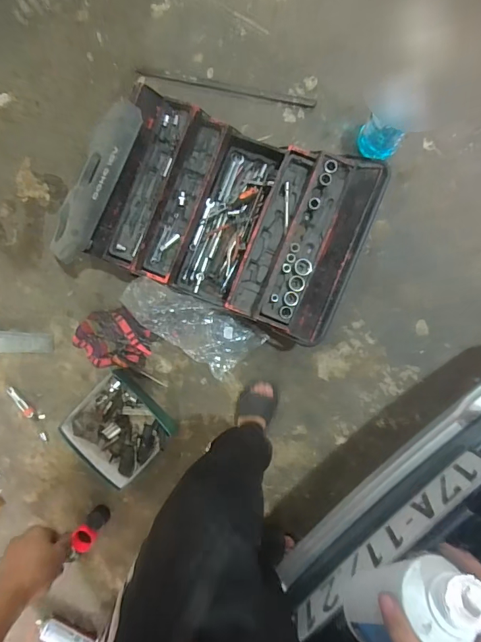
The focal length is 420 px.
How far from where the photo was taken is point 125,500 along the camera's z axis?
1.328 m

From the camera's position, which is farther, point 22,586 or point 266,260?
point 266,260

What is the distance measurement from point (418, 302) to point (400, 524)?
671 millimetres

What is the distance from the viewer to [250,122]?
4.211ft

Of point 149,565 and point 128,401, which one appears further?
point 128,401

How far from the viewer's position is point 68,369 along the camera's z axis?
1334 millimetres

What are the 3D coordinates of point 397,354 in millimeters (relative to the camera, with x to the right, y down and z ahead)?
(469, 101, 1242)

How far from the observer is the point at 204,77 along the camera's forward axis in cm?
129.8

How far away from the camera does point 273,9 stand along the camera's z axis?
126.9 cm

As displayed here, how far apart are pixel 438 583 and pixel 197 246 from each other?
1.060 m

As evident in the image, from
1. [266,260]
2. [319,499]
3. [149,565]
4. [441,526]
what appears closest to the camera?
[149,565]

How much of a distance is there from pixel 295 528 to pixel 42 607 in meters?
0.860

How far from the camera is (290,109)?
4.151 feet

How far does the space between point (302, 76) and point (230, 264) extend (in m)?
0.615

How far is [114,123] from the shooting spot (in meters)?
1.099

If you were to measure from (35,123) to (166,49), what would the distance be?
49.2 cm

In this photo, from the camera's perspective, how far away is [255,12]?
1273 millimetres

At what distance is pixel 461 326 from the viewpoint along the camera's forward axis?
1221 millimetres

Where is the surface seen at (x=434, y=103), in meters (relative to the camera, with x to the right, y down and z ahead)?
(0.568, -0.637, 1.218)

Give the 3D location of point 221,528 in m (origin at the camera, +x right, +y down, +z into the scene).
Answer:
(-0.025, 0.264, 0.529)

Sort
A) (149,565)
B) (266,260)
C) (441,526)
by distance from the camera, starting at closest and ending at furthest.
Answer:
(149,565), (441,526), (266,260)

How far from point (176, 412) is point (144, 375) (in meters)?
0.154

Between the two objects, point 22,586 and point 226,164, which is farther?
point 226,164
